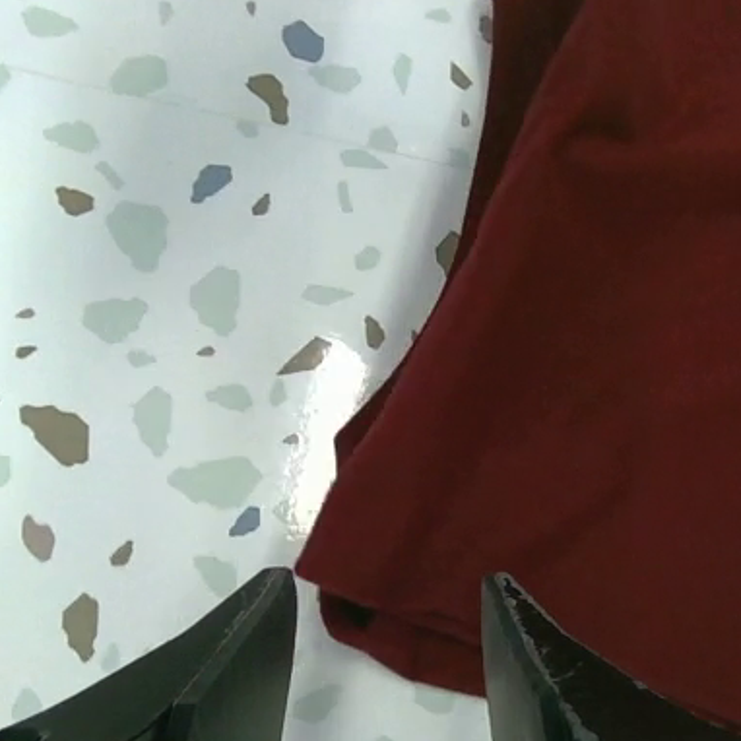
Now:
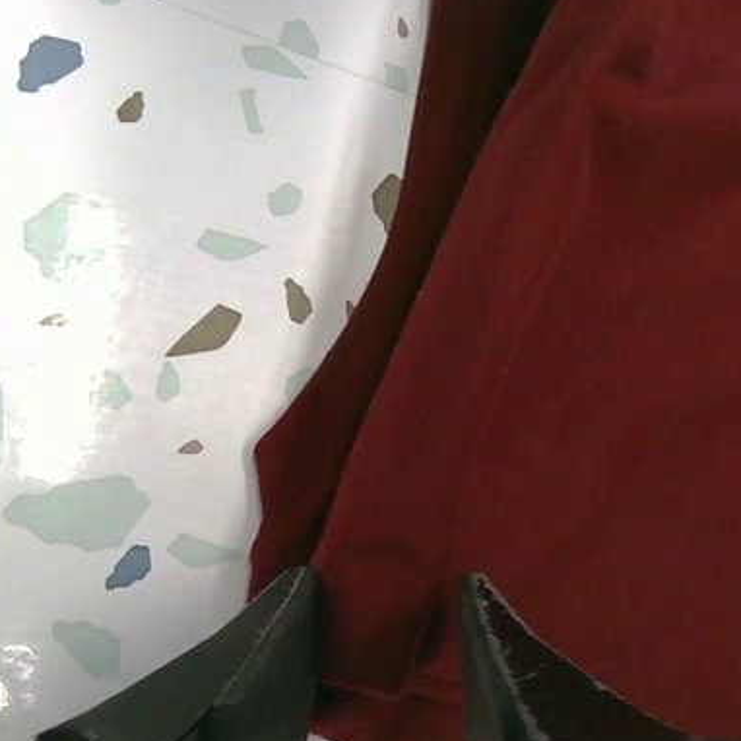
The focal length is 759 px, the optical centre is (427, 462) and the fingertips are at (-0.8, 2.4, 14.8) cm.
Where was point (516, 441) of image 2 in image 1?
[529, 433]
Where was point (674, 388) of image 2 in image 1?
[679, 391]
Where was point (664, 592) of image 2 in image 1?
[674, 570]
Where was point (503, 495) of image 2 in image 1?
[517, 476]
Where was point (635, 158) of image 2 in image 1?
[632, 200]
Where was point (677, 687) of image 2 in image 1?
[694, 666]
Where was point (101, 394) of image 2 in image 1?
[233, 401]
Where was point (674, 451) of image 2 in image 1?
[681, 445]
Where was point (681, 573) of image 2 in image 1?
[693, 554]
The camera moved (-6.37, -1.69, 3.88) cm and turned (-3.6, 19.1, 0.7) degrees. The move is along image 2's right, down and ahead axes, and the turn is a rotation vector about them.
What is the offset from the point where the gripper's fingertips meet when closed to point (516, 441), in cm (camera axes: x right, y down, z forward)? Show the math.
In image 1: (529, 433)
Lens distortion: small
Corrected for the turn = (529, 433) rotated by (3.6, -19.1, -0.7) degrees = (272, 384)
Shift in x = 272 - 516 = -244 px
Pixels from centre = 272 - 427 = -155 px
Depth = (focal length * move right - pixels from centre * move ahead) / shift = (759 * (-6.37) - (-155) * 3.88) / (-244) = (-4834.83 - (-601.4)) / (-244) = -4233.43 / (-244) = 17.4 cm
Right of the camera = (x - centre x) * depth / focal length = (516 - 427) * 17.4 / 759 = 2.0 cm
Down from the camera = (y - centre y) * depth / focal length = (441 - 462) * 17.4 / 759 = -0.5 cm
Offset = (right, down, depth) - fingertips = (2.0, -0.5, 17.4) - (-0.8, 2.4, 14.8) = (2.8, -2.9, 2.6) cm
If I closed now, would that point be between the fingertips? no
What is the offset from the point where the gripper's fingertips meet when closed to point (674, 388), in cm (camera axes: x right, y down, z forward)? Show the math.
In image 1: (679, 391)
Lens distortion: small
Corrected for the turn = (679, 391) rotated by (3.6, -19.1, -0.7) degrees = (417, 346)
Shift in x = 417 - 674 = -257 px
Pixels from centre = 417 - 427 = -10 px
Depth = (focal length * move right - pixels from centre * move ahead) / shift = (759 * (-6.37) - (-10) * 3.88) / (-257) = (-4834.83 - (-38.8)) / (-257) = -4796.03 / (-257) = 18.7 cm
Right of the camera = (x - centre x) * depth / focal length = (674 - 427) * 18.7 / 759 = 6.1 cm
Down from the camera = (y - centre y) * depth / focal length = (388 - 462) * 18.7 / 759 = -1.8 cm
Offset = (right, down, depth) - fingertips = (6.1, -1.8, 18.7) - (-0.8, 2.4, 14.8) = (6.9, -4.2, 3.9) cm
If I closed now, would that point be between the fingertips? no
